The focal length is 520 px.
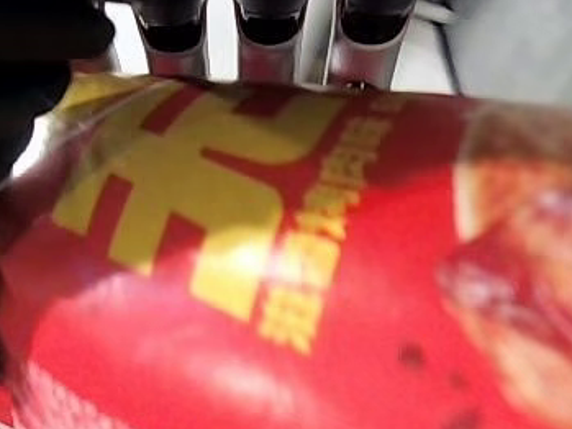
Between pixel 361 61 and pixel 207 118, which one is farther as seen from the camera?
pixel 361 61

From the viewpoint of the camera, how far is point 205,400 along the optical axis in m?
0.07

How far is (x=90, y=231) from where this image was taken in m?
0.08

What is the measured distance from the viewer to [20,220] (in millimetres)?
80

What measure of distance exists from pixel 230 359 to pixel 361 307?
0.058ft

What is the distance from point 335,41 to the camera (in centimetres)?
13.3

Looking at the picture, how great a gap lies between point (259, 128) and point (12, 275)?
0.149 ft

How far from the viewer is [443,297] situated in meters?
0.06

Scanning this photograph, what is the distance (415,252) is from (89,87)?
70 mm

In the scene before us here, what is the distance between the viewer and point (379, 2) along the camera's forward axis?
0.10 m

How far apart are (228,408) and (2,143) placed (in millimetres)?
45

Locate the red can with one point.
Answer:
[413, 323]

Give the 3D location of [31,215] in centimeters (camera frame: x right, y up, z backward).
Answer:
(-4.2, 0.0, -8.0)

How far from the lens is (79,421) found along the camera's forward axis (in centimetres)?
7.6

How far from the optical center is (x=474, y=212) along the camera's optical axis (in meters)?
0.07

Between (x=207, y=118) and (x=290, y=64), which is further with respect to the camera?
(x=290, y=64)

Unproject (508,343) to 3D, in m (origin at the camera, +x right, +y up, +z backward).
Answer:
(0.024, -0.014, -0.061)

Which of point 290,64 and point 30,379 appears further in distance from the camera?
point 290,64
